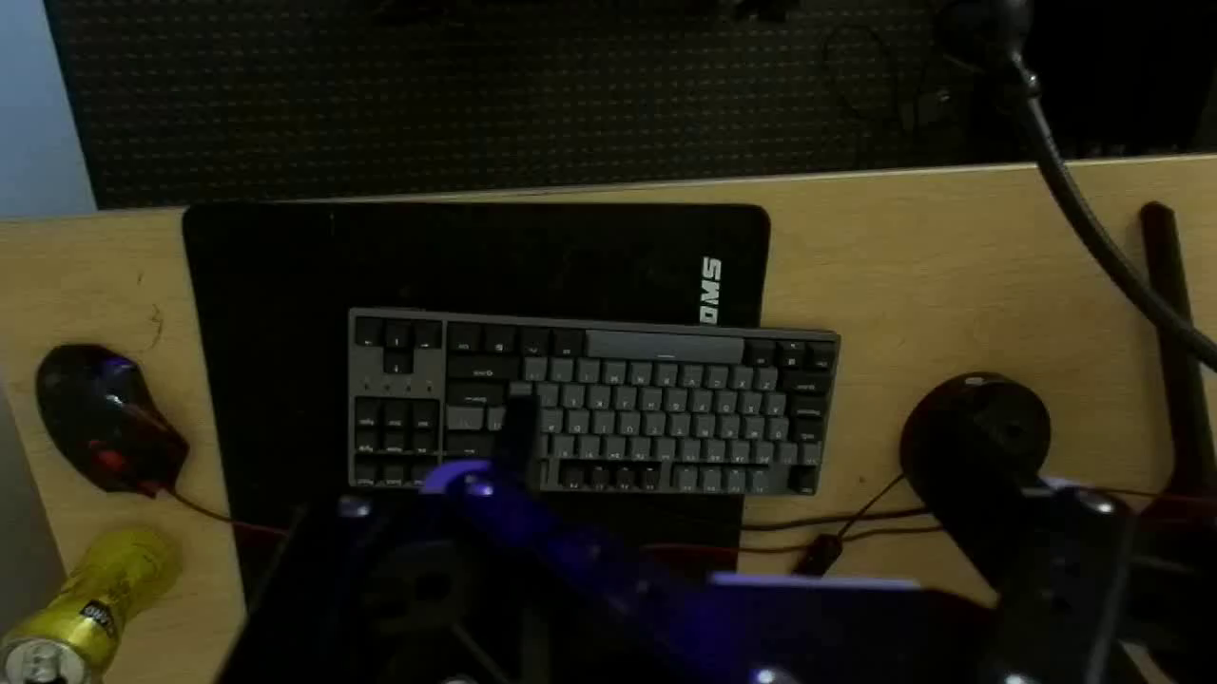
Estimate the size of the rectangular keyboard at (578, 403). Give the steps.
Real size ≈ 36.2 cm
Endpoints: (348, 396), (829, 411)
Size in the image = √((829 - 348)² + (411 - 396)²) = 481 px
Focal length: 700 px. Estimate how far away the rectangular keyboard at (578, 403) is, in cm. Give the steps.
Distance from the camera = focal length × real size / size in the image = 700 × 36.2 / 481 = 52.7 cm
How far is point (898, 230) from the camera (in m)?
0.524
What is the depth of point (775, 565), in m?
0.604
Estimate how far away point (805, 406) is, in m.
0.550
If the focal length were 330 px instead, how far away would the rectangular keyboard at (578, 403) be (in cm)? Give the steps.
Distance from the camera = focal length × real size / size in the image = 330 × 36.2 / 481 = 24.8 cm
